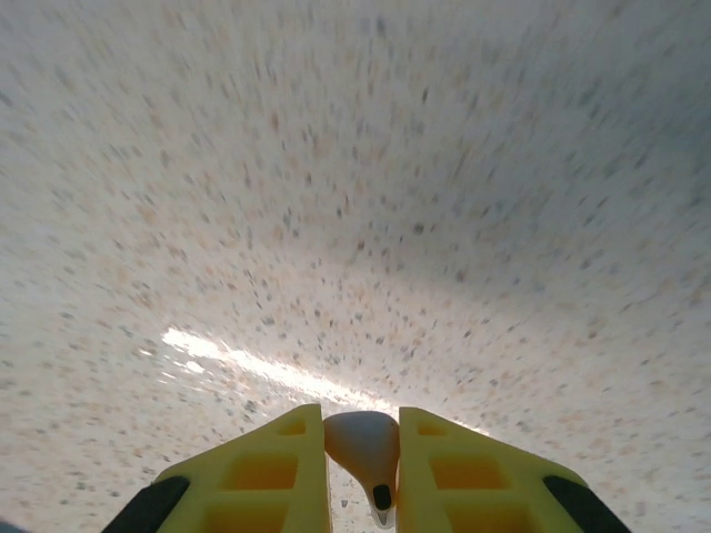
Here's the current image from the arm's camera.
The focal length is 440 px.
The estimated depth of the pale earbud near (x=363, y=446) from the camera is 3 inches.
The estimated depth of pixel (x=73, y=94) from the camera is 7 inches.
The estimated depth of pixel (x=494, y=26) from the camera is 6 inches.
